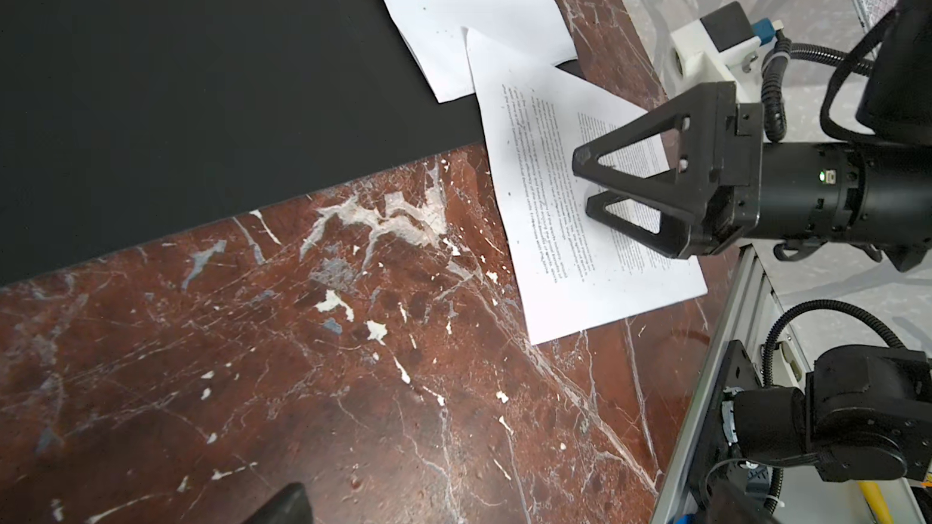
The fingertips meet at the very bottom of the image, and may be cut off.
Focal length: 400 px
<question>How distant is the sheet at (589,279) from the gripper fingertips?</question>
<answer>Distance is 23.6 cm.</answer>
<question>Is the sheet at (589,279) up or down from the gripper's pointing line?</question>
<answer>It's down.</answer>
